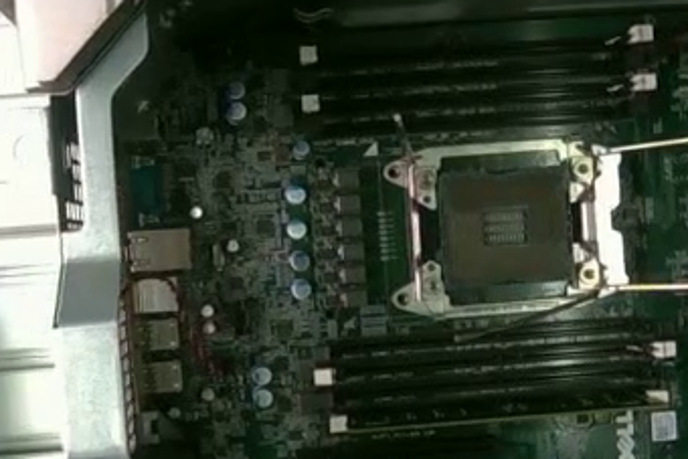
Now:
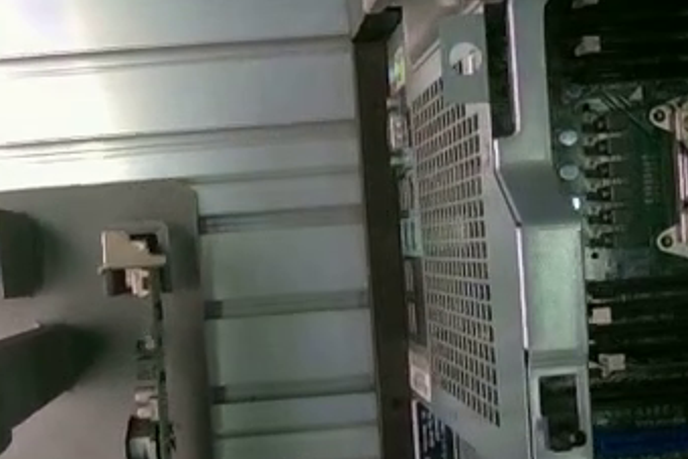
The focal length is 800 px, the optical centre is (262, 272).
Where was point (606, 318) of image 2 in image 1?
[327, 379]
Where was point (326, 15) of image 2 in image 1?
hidden
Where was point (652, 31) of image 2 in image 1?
[385, 87]
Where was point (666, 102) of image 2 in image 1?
[401, 158]
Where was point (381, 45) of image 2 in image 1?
hidden
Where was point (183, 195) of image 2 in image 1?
out of view
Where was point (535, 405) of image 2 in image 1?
out of view
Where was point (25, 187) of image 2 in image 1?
out of view
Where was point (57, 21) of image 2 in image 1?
out of view
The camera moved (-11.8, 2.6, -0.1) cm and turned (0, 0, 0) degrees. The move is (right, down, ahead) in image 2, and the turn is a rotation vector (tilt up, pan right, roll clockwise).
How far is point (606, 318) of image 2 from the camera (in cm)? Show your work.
In image 1: (327, 379)
Lens distortion: small
Corrected for the turn = (327, 379) rotated by (0, 0, 0) degrees = (327, 379)
Shift in x = 327 - 606 = -279 px
Pixels from centre = 327 - 262 = 65 px
Depth = (focal length * move right - pixels from centre * move ahead) / shift = (800 * (-11.8) - 65 * (-0.1)) / (-279) = (-9440 - (-6.5)) / (-279) = -9433.5 / (-279) = 33.8 cm
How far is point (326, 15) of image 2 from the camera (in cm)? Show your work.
In image 1: hidden, so can't triangulate
Depth by eye: about 36.7 cm
